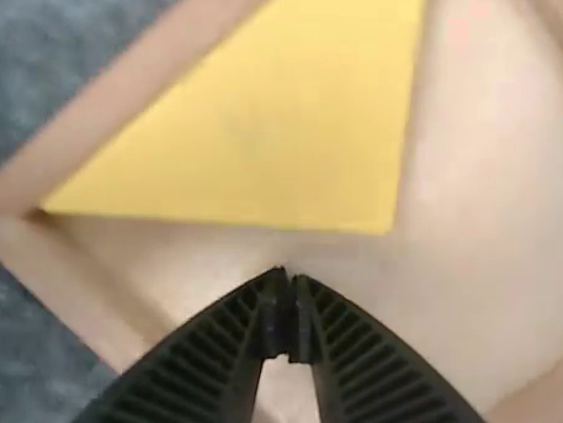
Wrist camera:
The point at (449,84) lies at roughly 4.5 inches from the camera.
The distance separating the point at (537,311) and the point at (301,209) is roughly 2.4 inches.
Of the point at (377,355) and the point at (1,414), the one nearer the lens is the point at (377,355).
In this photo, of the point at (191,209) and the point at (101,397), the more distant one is the point at (191,209).
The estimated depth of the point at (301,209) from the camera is 4.7 inches.
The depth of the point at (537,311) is 4.9 inches.
